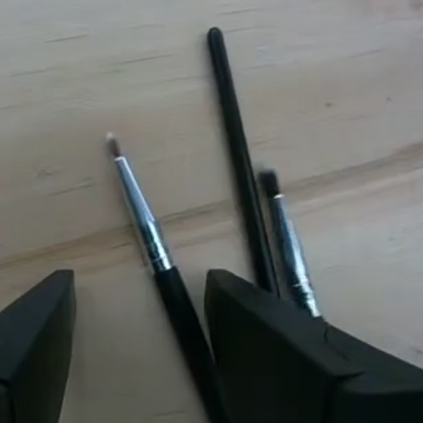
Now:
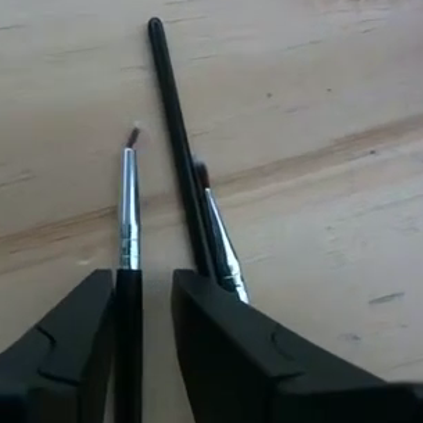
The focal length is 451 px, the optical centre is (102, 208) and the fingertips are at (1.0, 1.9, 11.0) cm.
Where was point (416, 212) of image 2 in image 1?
out of view
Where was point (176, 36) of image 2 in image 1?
[236, 46]
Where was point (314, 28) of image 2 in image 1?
[375, 36]
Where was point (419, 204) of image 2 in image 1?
out of view
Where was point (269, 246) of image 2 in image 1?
[332, 255]
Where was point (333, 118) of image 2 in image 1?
[395, 127]
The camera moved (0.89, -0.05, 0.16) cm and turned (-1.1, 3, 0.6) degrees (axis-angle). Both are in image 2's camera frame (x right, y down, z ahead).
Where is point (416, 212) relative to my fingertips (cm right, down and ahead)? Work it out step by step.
Match in image 1: out of view, so can't triangulate
Depth ≈ 11.4 cm
Right of the camera = (x - centre x) · depth / focal length = (416 - 102) · 11.4 / 451 = 7.9 cm
Down from the camera = (y - centre y) · depth / focal length = (212 - 208) · 11.4 / 451 = 0.1 cm
Offset = (right, down, depth) - fingertips = (7.9, 0.1, 11.4) - (1.0, 1.9, 11.0) = (6.9, -1.8, 0.4) cm
Between the fingers? no
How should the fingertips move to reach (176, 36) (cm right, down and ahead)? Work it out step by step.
Match in image 1: (236, 46)
Lens distortion: small
With the camera's turn undone = (236, 46) rotated by (1.1, -3, -0.6) degrees = (210, 37)
Parallax in x = 210 - 176 = 34 px
Pixels from centre = 210 - 102 = 108 px
Depth = (focal length · move right - pixels from centre · move ahead) / parallax = (451 · 0.89 - 108 · 0.16) / 34 = (401.39 - 17.28) / 34 = 384.11 / 34 = 11.3 cm
Right of the camera = (x - centre x) · depth / focal length = (176 - 102) · 11.3 / 451 = 1.9 cm
Down from the camera = (y - centre y) · depth / focal length = (36 - 208) · 11.3 / 451 = -4.3 cm
Offset = (right, down, depth) - fingertips = (1.9, -4.3, 11.3) - (1.0, 1.9, 11.0) = (0.9, -6.2, 0.3) cm
Between the fingers? no
